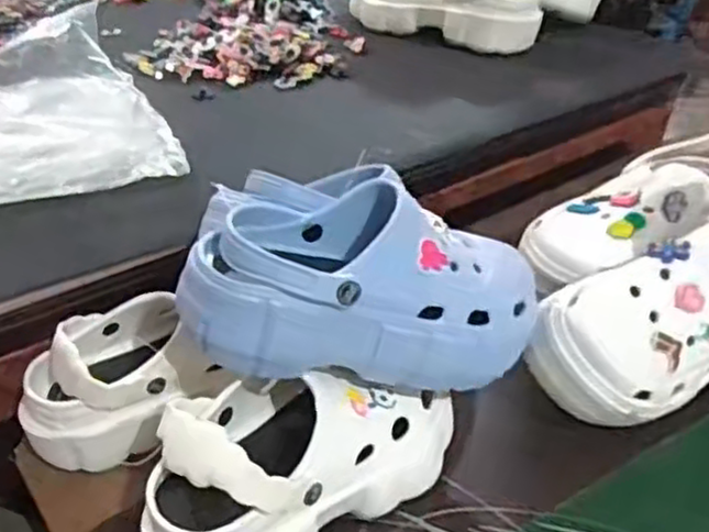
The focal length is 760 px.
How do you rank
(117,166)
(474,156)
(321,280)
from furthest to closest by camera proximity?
(474,156) → (117,166) → (321,280)

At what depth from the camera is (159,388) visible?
0.55 meters

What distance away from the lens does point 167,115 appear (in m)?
0.81

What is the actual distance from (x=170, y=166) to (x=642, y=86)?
0.59 meters

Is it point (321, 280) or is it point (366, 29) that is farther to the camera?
point (366, 29)

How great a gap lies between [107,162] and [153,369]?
0.847 ft

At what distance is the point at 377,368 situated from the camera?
520 millimetres

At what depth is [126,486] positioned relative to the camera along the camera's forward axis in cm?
55.6

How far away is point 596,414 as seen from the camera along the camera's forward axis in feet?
1.97

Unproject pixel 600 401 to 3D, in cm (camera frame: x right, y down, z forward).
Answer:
(16.6, 9.6, 59.3)

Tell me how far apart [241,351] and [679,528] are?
325mm

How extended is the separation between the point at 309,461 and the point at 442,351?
0.12 m

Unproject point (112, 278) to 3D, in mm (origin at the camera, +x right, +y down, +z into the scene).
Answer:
(-198, 11, 594)

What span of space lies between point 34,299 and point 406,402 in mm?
293

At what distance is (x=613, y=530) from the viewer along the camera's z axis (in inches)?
21.96

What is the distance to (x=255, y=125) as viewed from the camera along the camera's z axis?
2.676 ft

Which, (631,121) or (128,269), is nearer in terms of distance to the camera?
(128,269)

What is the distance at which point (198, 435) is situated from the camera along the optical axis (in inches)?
18.26

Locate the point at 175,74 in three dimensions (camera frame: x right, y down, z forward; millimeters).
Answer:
(-225, -240, 920)

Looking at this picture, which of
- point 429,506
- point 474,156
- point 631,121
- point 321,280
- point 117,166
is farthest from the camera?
point 631,121

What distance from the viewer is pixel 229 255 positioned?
49.5 cm

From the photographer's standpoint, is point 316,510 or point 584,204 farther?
point 584,204

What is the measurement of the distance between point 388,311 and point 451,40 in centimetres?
62.2
